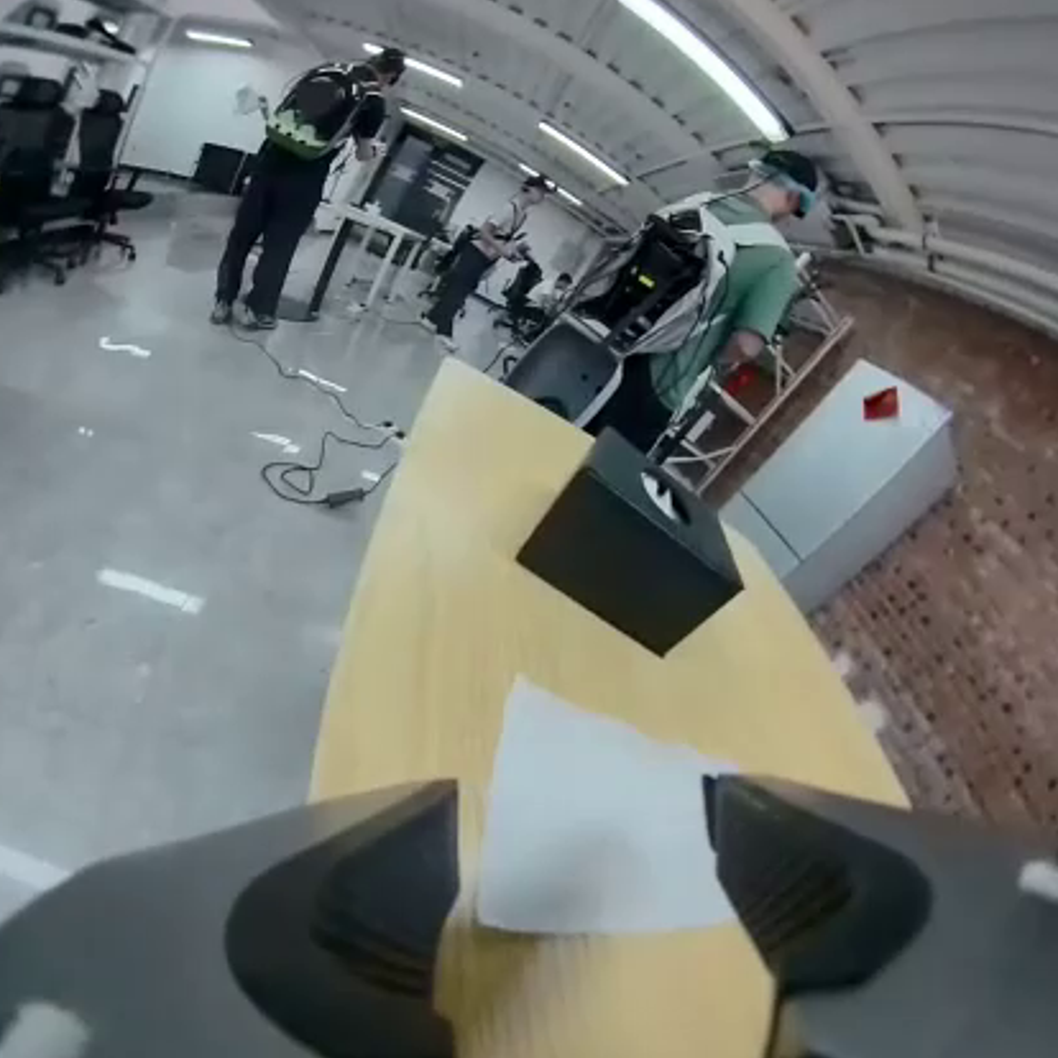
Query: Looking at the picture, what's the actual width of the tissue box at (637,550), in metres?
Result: 0.113 metres.
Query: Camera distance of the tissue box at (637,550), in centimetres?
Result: 21.1 centimetres.
